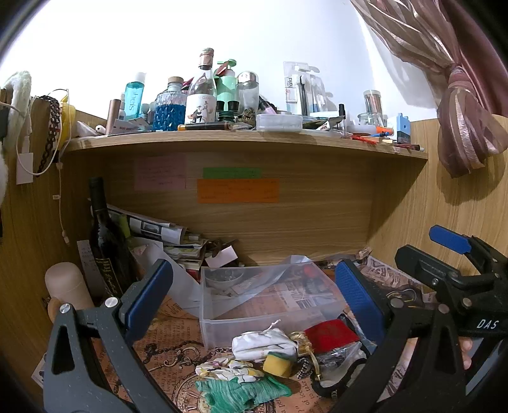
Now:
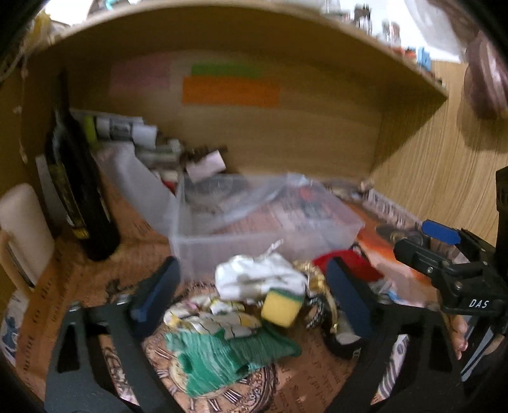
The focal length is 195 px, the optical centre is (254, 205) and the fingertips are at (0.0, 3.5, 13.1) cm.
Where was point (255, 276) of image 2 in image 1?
[259, 344]
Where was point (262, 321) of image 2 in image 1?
[265, 373]
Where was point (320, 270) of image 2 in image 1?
[307, 338]
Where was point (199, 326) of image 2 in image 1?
[221, 375]
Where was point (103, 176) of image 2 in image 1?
[140, 267]
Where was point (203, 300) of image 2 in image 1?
[223, 360]
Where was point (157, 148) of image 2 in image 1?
[181, 245]
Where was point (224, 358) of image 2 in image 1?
[237, 395]
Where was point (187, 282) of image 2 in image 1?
[210, 348]
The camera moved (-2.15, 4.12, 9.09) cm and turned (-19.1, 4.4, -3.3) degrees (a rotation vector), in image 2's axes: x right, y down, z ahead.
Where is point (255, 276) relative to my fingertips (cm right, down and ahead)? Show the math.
In image 1: (259, 344)
Lens distortion: large, but it mostly cancels out here
Without the rotation = (259, 344) rotated by (19.1, -4.4, 3.3) degrees = (239, 262)
Disparity in x = 239 - 255 = -16 px
Pixels from centre = 239 - 254 = -15 px
Depth = (focal length * move right - pixels from centre * move ahead) / disparity = (195 * (-2.15) - (-15) * 9.09) / (-16) = (-419.25 - (-136.35)) / (-16) = -282.9 / (-16) = 17.7 cm
Right of the camera: about 0.1 cm
Down from the camera: about 6.7 cm
Offset = (right, down, depth) - fingertips = (0.1, 6.7, 17.7) - (0.0, 3.5, 13.1) = (0.1, 3.2, 4.6) cm
If I closed now, would that point be between the fingertips? no
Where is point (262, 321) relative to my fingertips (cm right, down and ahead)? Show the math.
In image 1: (265, 373)
Lens distortion: too large to triangulate
Estimated depth: about 15.9 cm
Right of the camera: about 0.8 cm
Down from the camera: about 10.8 cm
Offset = (right, down, depth) - fingertips = (0.8, 10.8, 15.9) - (0.0, 3.5, 13.1) = (0.8, 7.3, 2.8) cm
If I closed now, would that point be between the fingertips? no
